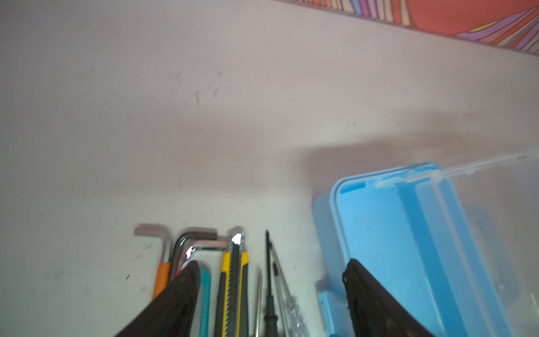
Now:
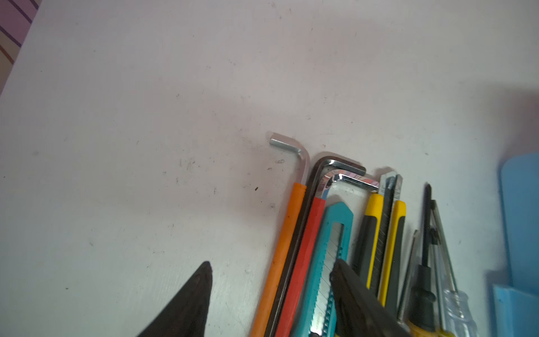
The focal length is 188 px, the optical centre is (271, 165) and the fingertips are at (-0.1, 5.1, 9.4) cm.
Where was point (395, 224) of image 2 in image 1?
[240, 272]
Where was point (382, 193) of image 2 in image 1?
[230, 250]
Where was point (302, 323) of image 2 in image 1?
out of view
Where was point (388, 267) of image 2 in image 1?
[237, 309]
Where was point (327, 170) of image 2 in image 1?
[187, 243]
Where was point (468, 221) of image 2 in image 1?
[299, 249]
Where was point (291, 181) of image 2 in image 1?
[158, 261]
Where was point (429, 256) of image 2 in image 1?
[272, 286]
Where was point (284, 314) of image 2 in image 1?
out of view
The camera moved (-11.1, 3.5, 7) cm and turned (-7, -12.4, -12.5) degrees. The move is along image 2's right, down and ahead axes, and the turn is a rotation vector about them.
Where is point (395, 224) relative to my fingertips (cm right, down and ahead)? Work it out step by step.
In image 1: (240, 272)
Lens distortion: small
Without the rotation = (240, 272) rotated by (7, 12.4, 12.5) degrees = (263, 237)
Parallax in x = 263 − 395 = -132 px
Pixels from centre = 263 − 271 = -8 px
Depth = (focal length × move right − pixels from centre × move ahead) / parallax = (188 × (-11.1) − (-8) × 7) / (-132) = (-2086.8 − (-56)) / (-132) = -2030.8 / (-132) = 15.4 cm
Right of the camera ≈ 10.2 cm
Down from the camera ≈ 4.5 cm
Offset = (right, down, depth) − fingertips = (10.2, 4.5, 15.4) − (-0.1, 5.1, 9.4) = (10.3, -0.6, 6.0) cm
Between the fingers? no
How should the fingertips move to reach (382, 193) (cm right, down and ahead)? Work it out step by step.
In image 1: (230, 250)
Lens distortion: small
Without the rotation = (230, 250) rotated by (7, 12.4, 12.5) degrees = (258, 216)
Parallax in x = 258 − 382 = -124 px
Pixels from centre = 258 − 271 = -13 px
Depth = (focal length × move right − pixels from centre × move ahead) / parallax = (188 × (-11.1) − (-13) × 7) / (-124) = (-2086.8 − (-91)) / (-124) = -1995.8 / (-124) = 16.1 cm
Right of the camera ≈ 9.5 cm
Down from the camera ≈ 2.2 cm
Offset = (right, down, depth) − fingertips = (9.5, 2.2, 16.1) − (-0.1, 5.1, 9.4) = (9.6, -2.9, 6.7) cm
Between the fingers? no
